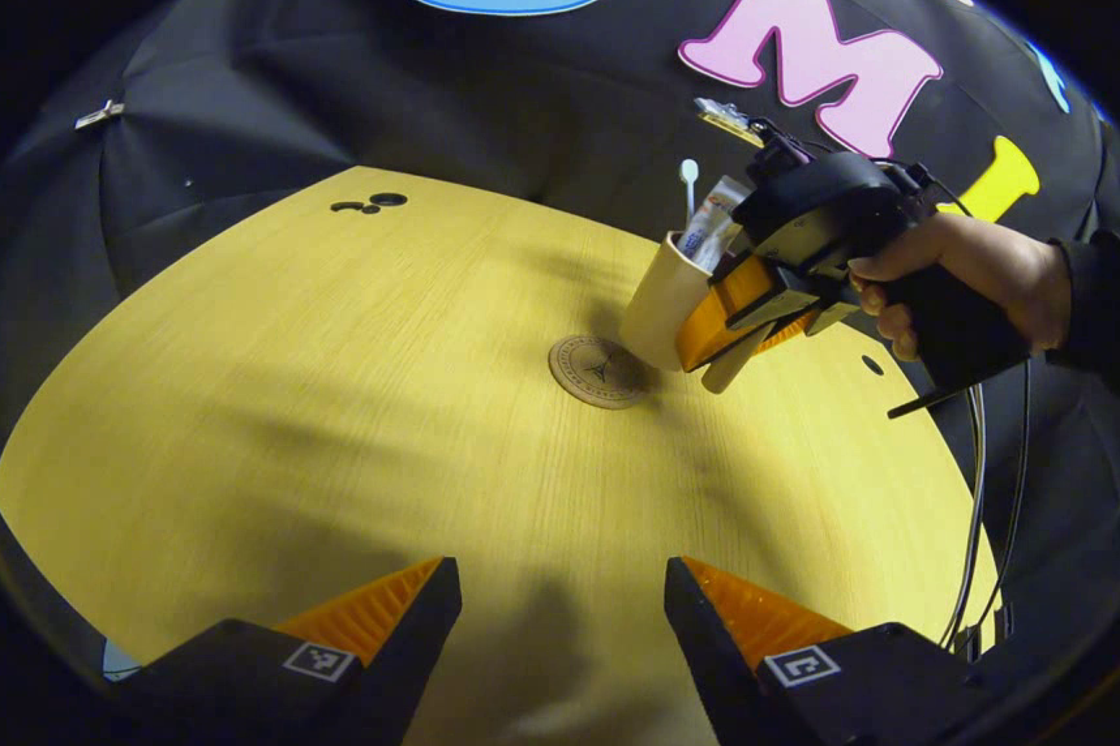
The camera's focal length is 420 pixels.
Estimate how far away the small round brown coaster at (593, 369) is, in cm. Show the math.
True size ≈ 10.0 cm
Opposite edges: (549, 356), (653, 390)
Size in the image = √((653 - 549)² + (390 - 356)²) = 109 px
Depth = focal length × true size / size in the image = 420 × 10.0 / 109 = 38.5 cm
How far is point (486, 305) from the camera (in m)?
0.388
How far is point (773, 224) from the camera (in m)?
0.168
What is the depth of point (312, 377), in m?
0.261
